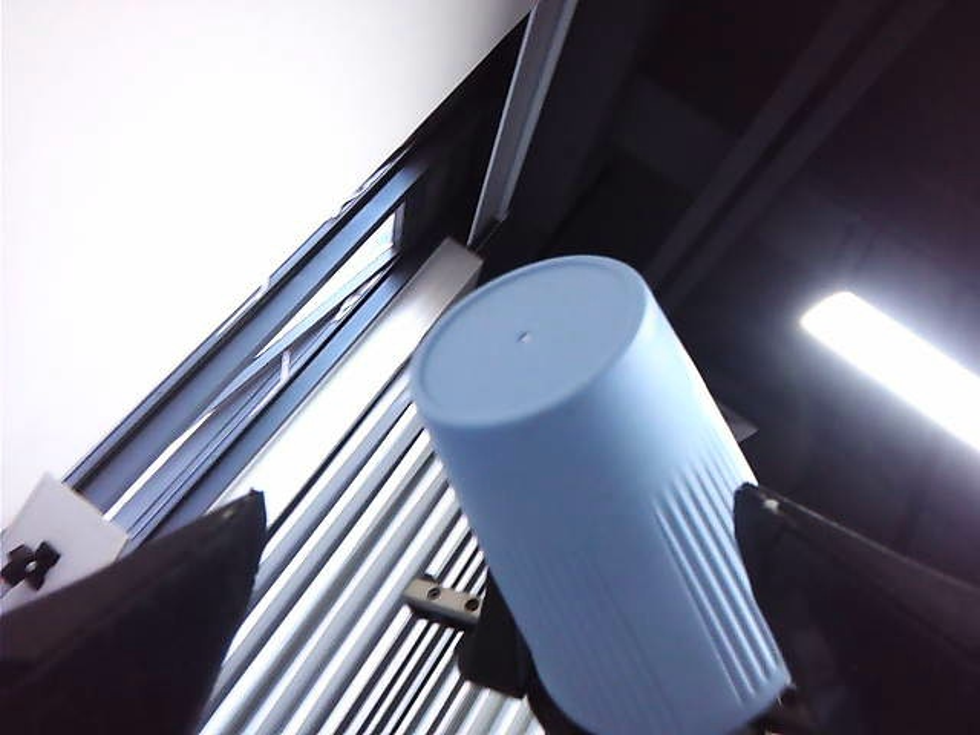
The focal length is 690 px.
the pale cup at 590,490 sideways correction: 2.1 cm to the right
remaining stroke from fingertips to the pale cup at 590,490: 3.1 cm
